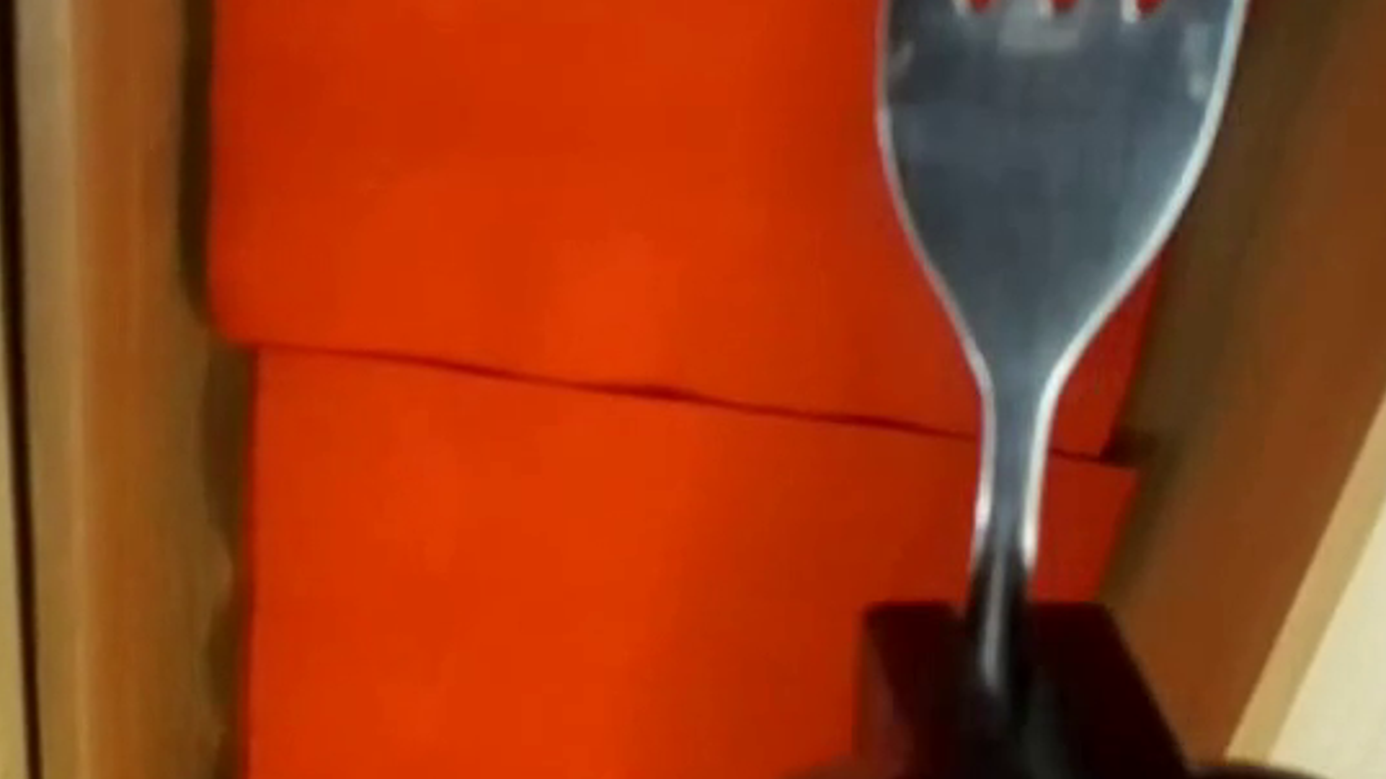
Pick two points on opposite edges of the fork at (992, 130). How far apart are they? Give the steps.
Real span ≈ 2.6 cm
Endpoints: (878, 109), (1198, 170)
Span in the image = sqrt((1198 - 878)^2 + (170 - 109)^2) = 326 px
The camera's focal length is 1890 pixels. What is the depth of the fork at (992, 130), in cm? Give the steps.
Distance from the camera = focal length * real span / span in the image = 1890 * 2.6 / 326 = 15.1 cm
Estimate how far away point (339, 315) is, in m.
0.26
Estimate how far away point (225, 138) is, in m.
0.25
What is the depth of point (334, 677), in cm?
29.9
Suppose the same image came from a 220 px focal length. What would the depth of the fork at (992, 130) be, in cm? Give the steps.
Distance from the camera = focal length * real span / span in the image = 220 * 2.6 / 326 = 1.8 cm
